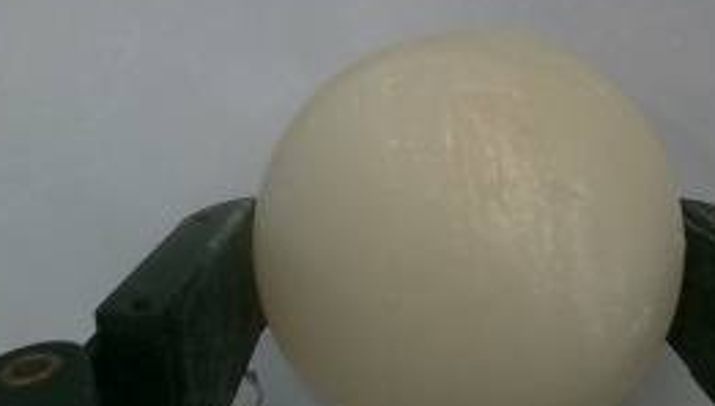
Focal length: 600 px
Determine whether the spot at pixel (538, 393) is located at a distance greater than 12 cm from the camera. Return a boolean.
false
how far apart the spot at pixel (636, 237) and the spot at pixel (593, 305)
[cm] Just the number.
1.1
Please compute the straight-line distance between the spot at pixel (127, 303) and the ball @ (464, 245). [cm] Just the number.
3.9
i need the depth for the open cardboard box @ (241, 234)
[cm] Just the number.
open cardboard box not visible
